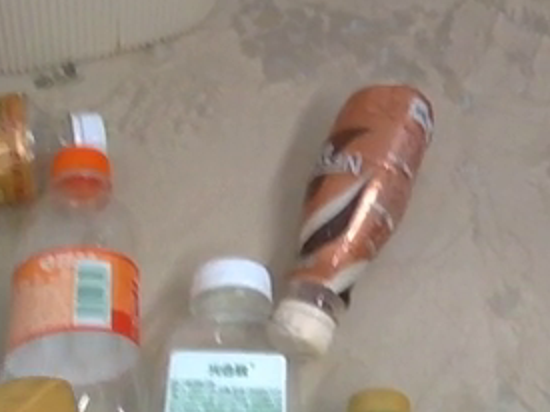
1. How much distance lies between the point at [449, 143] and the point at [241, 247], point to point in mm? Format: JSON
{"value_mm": 165}
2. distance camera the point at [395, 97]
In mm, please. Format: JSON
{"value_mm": 448}
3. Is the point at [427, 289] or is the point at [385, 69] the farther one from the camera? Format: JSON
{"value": "point at [385, 69]"}
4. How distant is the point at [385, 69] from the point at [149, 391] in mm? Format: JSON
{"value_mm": 293}
